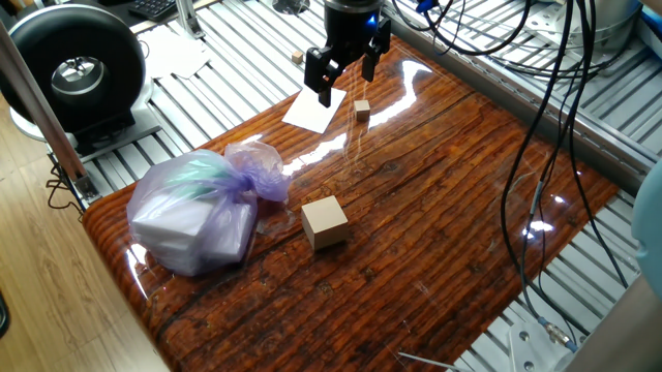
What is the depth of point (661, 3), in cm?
34.9
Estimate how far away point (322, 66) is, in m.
0.645
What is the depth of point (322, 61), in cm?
63.8
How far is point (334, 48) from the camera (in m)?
0.644
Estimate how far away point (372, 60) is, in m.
0.727
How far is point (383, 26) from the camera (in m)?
0.690
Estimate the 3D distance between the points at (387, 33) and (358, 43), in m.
0.058
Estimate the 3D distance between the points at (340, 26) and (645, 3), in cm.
34.5
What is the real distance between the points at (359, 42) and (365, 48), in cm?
1.1
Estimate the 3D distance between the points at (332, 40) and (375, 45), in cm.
11.2
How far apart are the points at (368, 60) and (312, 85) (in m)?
0.117
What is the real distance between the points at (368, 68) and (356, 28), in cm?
13.3
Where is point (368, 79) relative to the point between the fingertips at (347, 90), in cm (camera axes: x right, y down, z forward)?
3.5, -2.1, 1.5
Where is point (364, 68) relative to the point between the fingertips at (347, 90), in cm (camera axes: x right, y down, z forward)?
2.8, -3.6, 0.9
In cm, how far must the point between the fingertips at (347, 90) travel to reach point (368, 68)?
4.8
